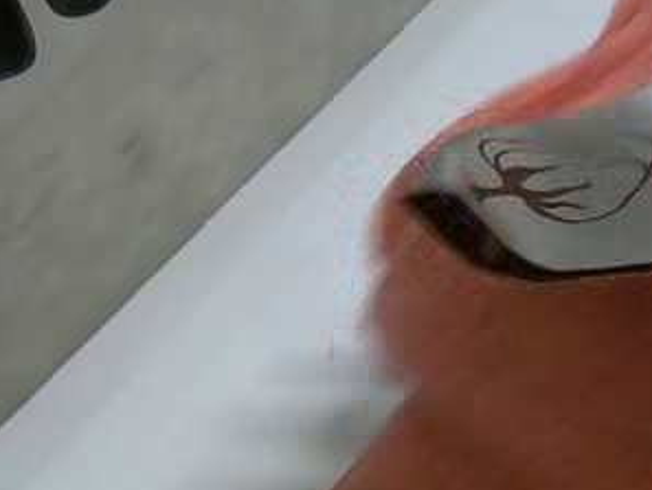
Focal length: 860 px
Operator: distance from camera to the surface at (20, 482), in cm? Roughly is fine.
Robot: 38 centimetres
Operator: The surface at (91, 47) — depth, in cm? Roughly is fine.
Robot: 60 centimetres
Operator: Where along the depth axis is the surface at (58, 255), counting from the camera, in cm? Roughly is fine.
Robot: 57 centimetres
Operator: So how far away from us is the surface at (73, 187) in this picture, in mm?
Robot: 580 millimetres
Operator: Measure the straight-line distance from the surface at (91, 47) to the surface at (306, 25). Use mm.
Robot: 181 millimetres
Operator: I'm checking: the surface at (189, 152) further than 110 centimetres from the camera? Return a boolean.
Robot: false
